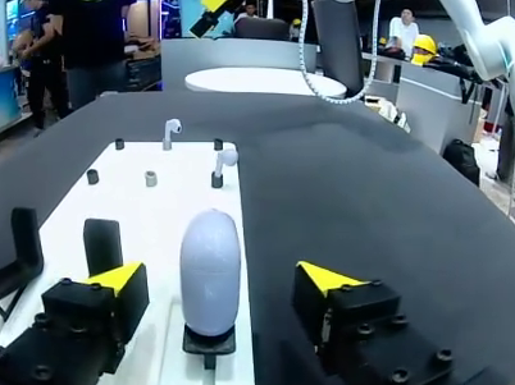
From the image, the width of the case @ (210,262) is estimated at 22 mm.
